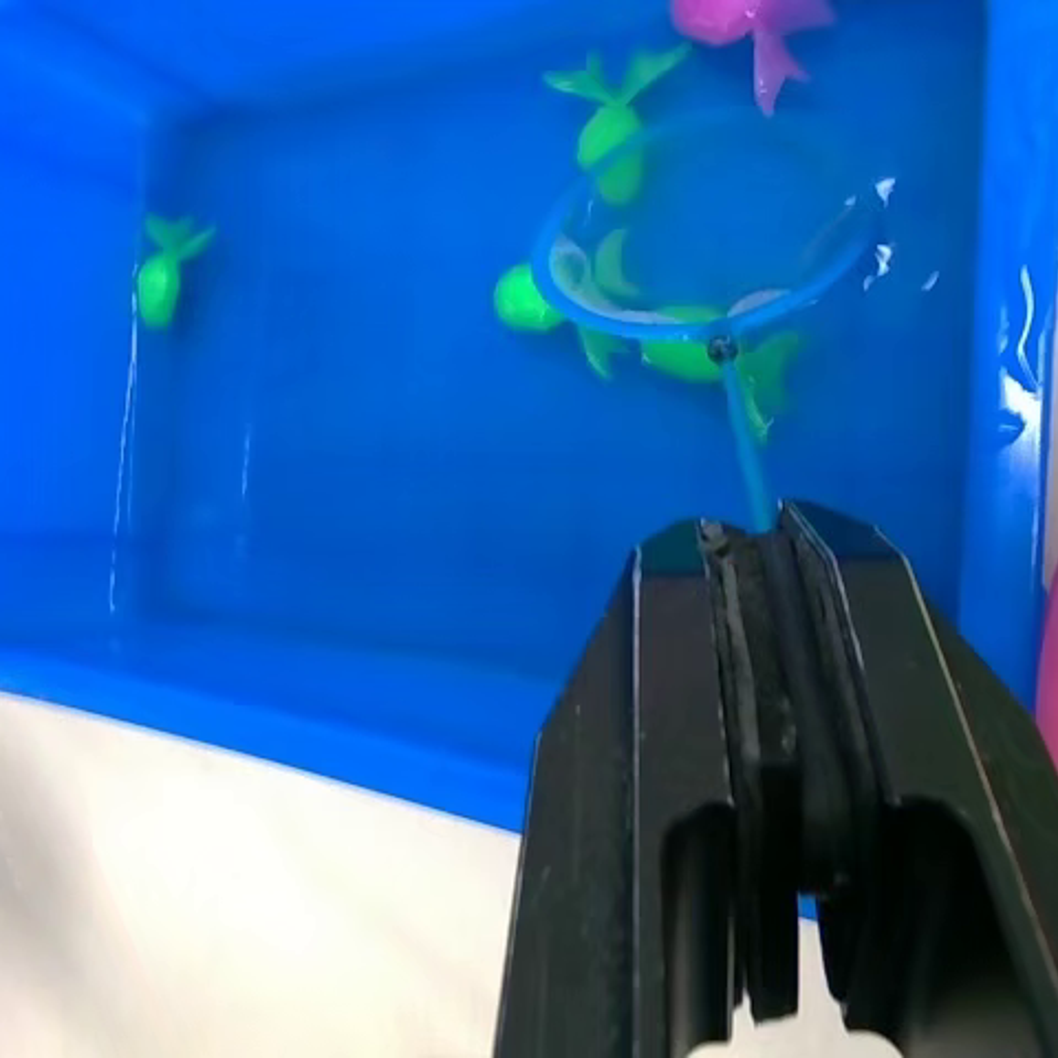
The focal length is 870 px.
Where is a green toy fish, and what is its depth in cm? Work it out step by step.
Location: (179, 243)
Edge pixels: (163, 327), (181, 218)
Apparent size = √((181 - 163)² + (327 - 218)²) = 110 px
Real size ≈ 3.3 cm
Distance from the camera = focal length · real size / apparent size = 870 · 3.3 / 110 = 26.1 cm
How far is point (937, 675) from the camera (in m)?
0.063
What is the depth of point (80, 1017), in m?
0.305
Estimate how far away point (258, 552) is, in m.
0.239
